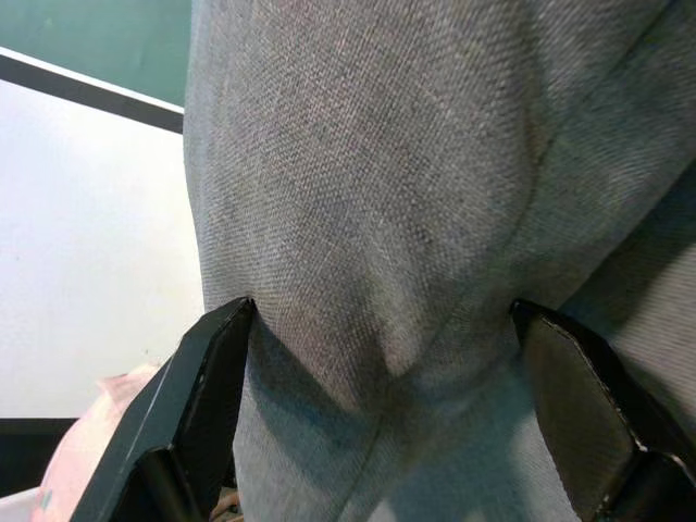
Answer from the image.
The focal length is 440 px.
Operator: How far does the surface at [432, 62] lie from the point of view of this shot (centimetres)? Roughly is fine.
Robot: Approximately 7 centimetres.
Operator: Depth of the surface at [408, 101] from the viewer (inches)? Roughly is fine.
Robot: 3 inches from the camera.
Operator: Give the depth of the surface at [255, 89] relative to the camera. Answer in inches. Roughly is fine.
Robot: That's 3 inches.
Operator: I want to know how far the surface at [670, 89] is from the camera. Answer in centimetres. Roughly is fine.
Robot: Its depth is about 8 centimetres.
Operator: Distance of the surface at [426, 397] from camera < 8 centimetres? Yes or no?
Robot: No
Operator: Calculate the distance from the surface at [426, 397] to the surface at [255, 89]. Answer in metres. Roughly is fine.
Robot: Just about 0.08 metres.
